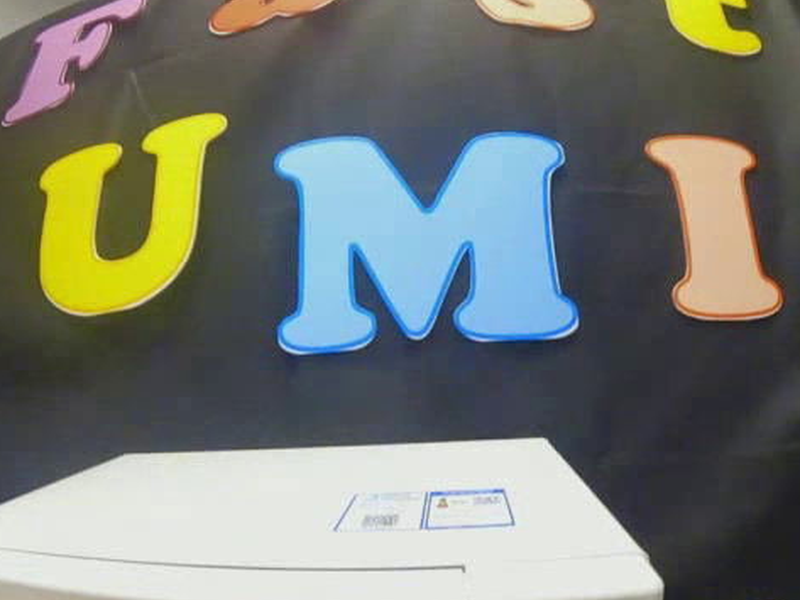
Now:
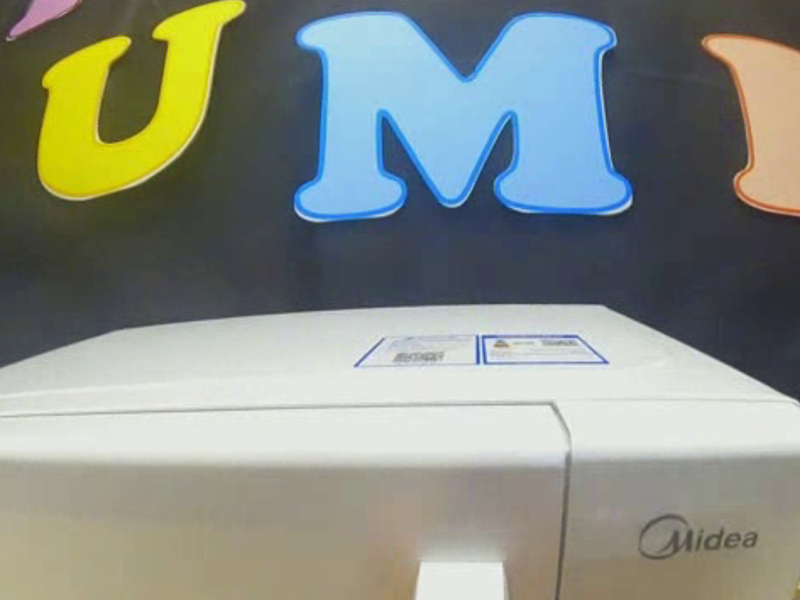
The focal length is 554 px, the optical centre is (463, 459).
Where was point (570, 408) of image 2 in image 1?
[475, 569]
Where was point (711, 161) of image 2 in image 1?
[652, 270]
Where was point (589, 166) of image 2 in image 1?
[538, 292]
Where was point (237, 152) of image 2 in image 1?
[225, 277]
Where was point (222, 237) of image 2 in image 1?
[215, 361]
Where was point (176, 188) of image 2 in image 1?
[171, 309]
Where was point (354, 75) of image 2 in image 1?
[327, 207]
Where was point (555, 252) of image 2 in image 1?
[510, 374]
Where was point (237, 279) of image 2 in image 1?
[230, 401]
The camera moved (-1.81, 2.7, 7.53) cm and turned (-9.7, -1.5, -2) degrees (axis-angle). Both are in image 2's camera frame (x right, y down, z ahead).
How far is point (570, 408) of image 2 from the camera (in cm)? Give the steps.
In image 1: (475, 569)
Lens distortion: too large to triangulate
Estimated depth ≈ 12.8 cm
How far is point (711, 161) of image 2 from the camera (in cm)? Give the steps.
In image 1: (652, 270)
Lens distortion: too large to triangulate
Estimated depth ≈ 46.8 cm
